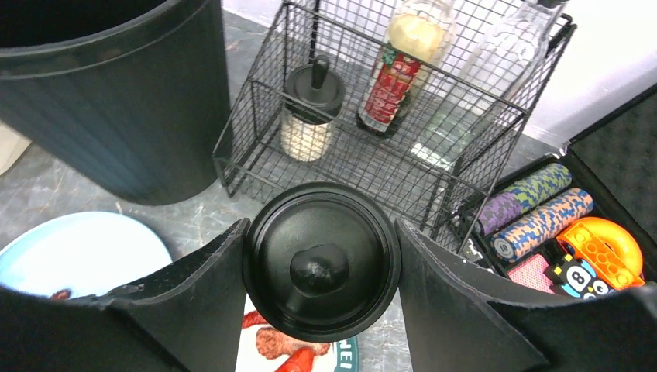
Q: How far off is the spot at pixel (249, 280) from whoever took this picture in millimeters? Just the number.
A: 126
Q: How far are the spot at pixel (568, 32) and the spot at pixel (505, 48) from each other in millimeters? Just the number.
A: 70
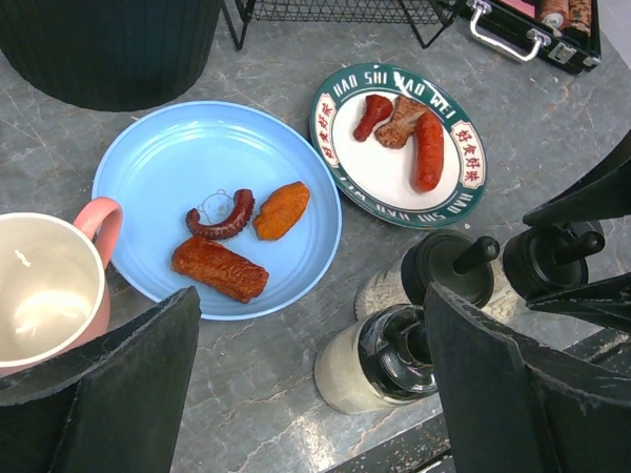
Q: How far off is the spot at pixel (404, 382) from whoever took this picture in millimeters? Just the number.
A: 265
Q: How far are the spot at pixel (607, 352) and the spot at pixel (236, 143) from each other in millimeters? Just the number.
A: 435
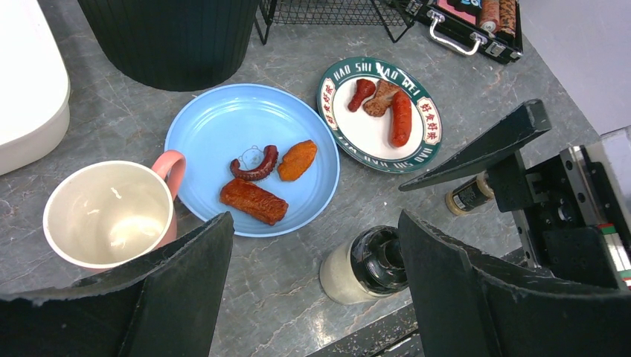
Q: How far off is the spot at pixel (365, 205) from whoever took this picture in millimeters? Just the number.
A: 419
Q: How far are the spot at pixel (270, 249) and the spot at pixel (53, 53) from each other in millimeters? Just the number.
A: 276
